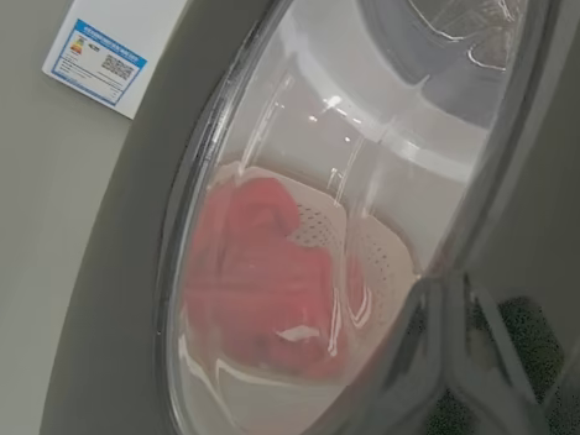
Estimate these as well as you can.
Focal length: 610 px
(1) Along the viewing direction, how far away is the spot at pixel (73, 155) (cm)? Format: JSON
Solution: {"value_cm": 67.3}
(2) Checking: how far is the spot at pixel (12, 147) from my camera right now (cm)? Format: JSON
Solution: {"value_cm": 65.1}
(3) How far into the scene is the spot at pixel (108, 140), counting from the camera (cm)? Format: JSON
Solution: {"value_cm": 68.8}
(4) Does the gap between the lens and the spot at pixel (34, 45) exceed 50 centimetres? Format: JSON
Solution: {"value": true}
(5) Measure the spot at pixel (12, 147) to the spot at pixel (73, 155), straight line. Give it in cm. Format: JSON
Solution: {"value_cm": 5.0}
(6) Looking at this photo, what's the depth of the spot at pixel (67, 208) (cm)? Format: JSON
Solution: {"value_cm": 65.8}
